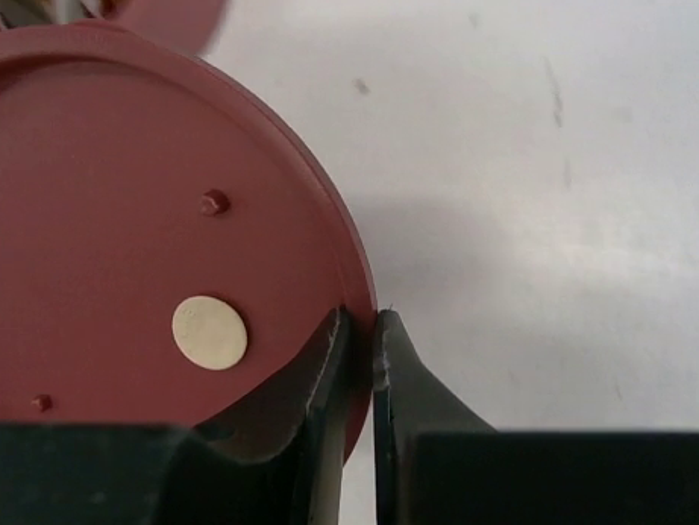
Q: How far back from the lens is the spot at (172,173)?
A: About 144 mm.
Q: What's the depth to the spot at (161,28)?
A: That's 332 mm.
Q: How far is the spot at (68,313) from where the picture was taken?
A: Maybe 161 mm.
